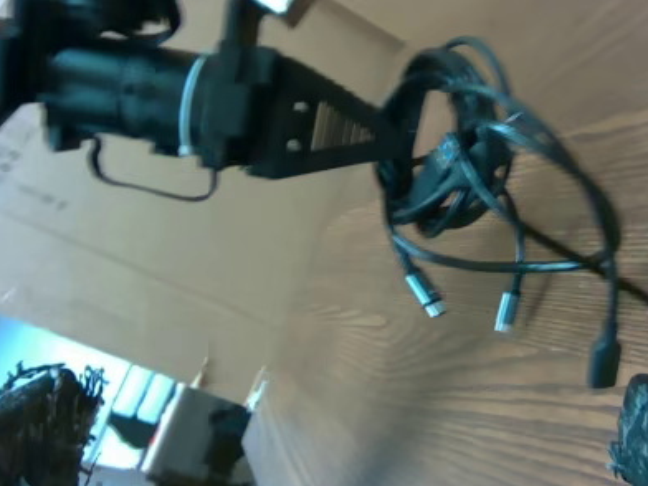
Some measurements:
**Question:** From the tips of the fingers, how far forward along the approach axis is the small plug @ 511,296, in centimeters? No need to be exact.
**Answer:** about 23 centimeters

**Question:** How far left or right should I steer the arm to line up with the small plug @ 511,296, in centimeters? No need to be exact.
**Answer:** right by 10 centimeters

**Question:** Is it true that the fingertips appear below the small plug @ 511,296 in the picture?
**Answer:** yes

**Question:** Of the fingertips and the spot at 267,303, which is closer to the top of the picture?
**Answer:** the spot at 267,303

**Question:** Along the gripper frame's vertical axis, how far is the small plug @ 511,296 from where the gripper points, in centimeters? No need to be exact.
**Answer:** down by 13 centimeters

